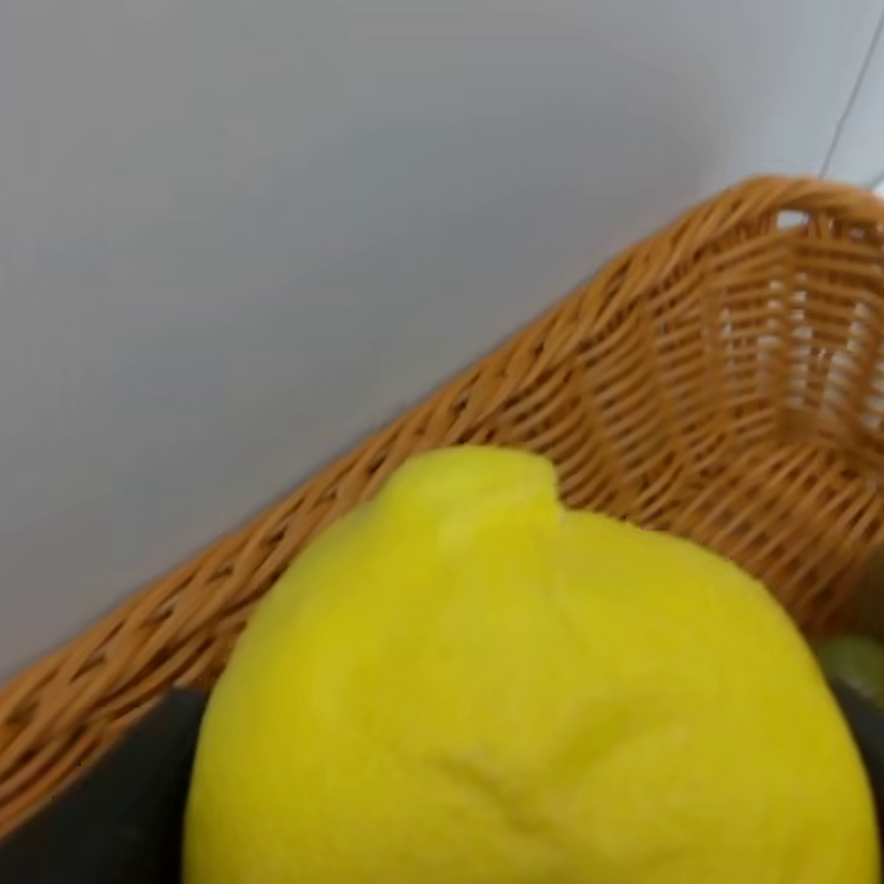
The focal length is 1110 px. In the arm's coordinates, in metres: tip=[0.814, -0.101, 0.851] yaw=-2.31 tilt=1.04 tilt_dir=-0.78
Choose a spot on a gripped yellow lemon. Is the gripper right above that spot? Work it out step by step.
Gripped yellow lemon: at (531, 735)
Where the gripper would land: (504, 720)
Gap right in the picture ≈ -0.003 m
Gap up in the picture ≈ -0.020 m
Picture right, in the arm's axes = (cos(yaw), sin(yaw)) = (cos(-2.31), sin(-2.31)) = (-0.674, -0.739)
Picture up, in the arm's axes = (-sin(yaw), cos(yaw)) = (0.739, -0.674)
Move = gap right × picture right + gap up × picture up = -0.003 × (-0.674, -0.739) + (-0.020) × (0.739, -0.674) = (-0.013, 0.016) m
Target = tip + move = (0.814, -0.101) + (-0.013, 0.016) = (0.801, -0.085) m
Distance to move = √((-0.013)² + 0.016²) = 0.021 m
Lined up (within 0.02 m)? 0.021 ≥ 0.02, so no
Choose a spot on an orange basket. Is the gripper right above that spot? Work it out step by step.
Orange basket: at (684, 369)
Where the gripper would land: (504, 720)
Gap right in the picture ≈ 0.054 m
Gap up in the picture ≈ 0.124 m
Picture right, in the arm's axes = (cos(yaw), sin(yaw)) = (cos(-2.31), sin(-2.31)) = (-0.674, -0.739)
Picture up, in the arm's axes = (-sin(yaw), cos(yaw)) = (0.739, -0.674)
Move = gap right × picture right + gap up × picture up = 0.054 × (-0.674, -0.739) + 0.124 × (0.739, -0.674) = (0.055, -0.123) m
Target = tip + move = (0.814, -0.101) + (0.055, -0.123) = (0.869, -0.224) m
Distance to move = √(0.055² + (-0.123)²) = 0.135 m
Lined up (within 0.02 m)? 0.135 ≥ 0.02, so no
